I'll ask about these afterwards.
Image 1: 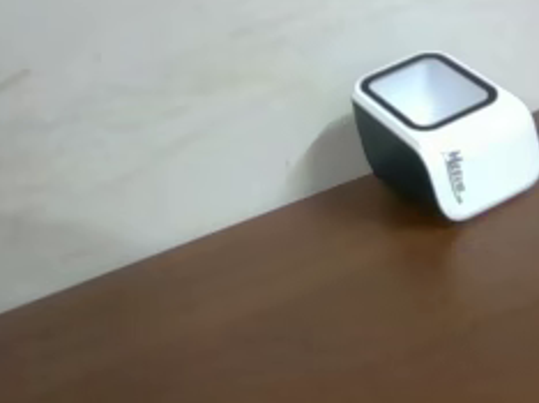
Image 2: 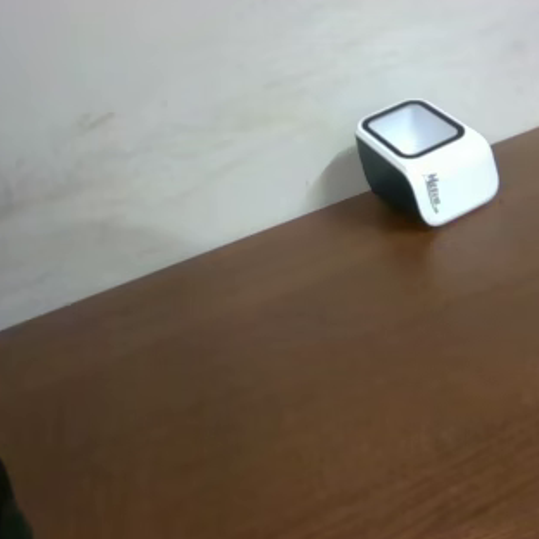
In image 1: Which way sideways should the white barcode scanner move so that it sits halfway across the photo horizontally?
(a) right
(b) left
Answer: (b) left
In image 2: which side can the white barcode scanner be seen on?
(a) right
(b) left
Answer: (a) right
